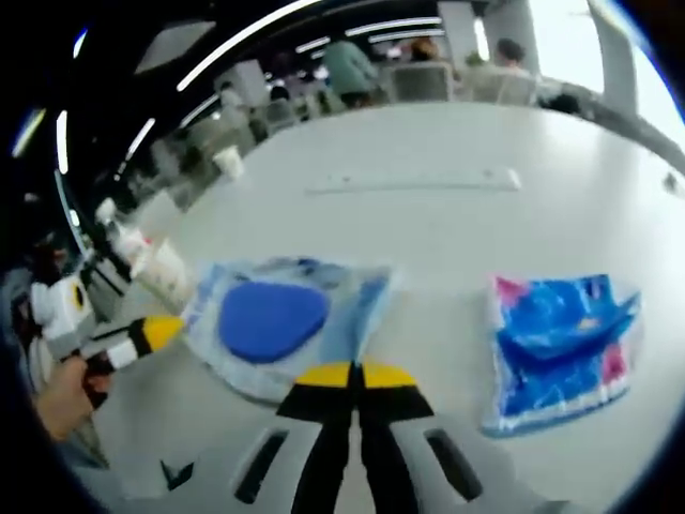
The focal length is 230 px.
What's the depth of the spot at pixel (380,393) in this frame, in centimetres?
About 7.8 cm.
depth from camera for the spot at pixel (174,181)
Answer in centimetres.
It's roughly 309.7 cm from the lens.
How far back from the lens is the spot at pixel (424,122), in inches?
It's 17.4 in away.
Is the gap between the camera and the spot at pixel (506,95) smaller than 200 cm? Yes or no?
yes
